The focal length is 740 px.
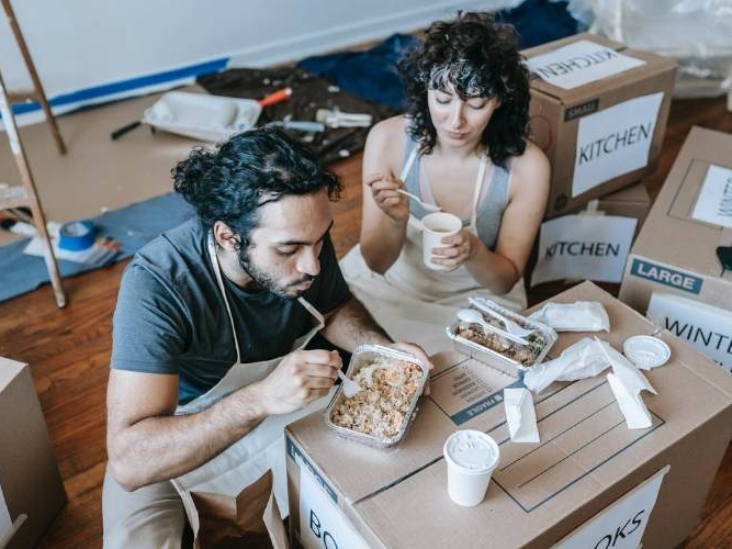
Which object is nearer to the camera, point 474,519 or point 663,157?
point 474,519

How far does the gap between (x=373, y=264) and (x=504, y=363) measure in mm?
620

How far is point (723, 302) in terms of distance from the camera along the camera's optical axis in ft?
5.29

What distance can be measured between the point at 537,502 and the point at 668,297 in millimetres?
767

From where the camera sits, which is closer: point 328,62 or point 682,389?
point 682,389

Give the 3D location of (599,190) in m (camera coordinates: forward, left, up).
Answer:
(2.17, -0.68, 0.25)

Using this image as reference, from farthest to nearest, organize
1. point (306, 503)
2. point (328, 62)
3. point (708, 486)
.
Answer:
point (328, 62) → point (708, 486) → point (306, 503)

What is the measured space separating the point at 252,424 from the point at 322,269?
0.41m

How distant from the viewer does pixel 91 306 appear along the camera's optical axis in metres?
2.30

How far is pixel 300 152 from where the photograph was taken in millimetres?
1255

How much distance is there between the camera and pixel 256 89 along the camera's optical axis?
11.2ft

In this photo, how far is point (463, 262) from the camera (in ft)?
5.48

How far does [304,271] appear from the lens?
1276mm

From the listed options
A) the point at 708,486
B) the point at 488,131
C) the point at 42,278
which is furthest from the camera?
the point at 42,278

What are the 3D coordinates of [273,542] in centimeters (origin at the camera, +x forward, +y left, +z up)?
(118, 15, -43)

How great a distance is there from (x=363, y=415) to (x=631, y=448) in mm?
425

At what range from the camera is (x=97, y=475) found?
1791 millimetres

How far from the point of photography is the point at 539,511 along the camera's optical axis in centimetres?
108

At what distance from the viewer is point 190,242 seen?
133cm

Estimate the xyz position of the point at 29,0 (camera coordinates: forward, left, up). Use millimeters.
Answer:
(2897, 1323, 1075)

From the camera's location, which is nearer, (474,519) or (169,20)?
(474,519)

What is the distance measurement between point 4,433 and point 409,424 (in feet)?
2.70

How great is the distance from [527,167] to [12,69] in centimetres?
227
